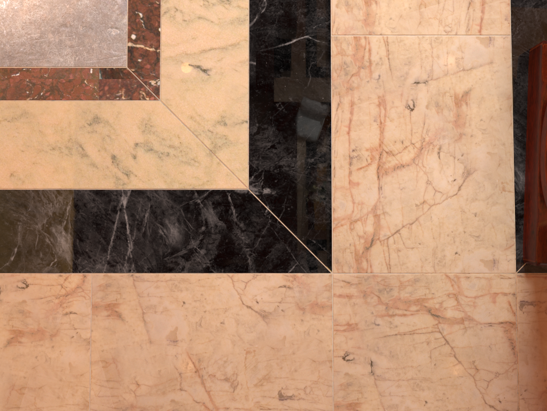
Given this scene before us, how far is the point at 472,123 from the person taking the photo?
1308mm

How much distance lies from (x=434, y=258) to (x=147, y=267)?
0.78m

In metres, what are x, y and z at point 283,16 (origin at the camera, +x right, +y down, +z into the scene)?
(0.03, -0.47, 1.32)

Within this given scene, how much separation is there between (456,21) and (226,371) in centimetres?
115

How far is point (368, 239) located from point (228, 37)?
68cm

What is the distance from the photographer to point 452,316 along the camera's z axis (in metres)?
1.29

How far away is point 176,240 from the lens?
129 centimetres

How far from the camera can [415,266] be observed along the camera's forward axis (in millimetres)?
1292

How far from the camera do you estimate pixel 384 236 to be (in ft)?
4.25

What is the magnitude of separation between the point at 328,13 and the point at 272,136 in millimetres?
378

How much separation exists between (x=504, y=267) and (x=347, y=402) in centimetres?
56

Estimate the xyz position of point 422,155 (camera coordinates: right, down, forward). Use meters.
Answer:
(0.41, -0.09, 1.30)

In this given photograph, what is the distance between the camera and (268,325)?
1285mm

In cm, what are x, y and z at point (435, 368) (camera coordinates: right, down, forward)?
(44, 49, 128)

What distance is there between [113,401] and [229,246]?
519mm

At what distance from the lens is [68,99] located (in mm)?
1309

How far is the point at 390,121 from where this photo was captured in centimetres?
131

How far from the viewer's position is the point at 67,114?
1308 millimetres
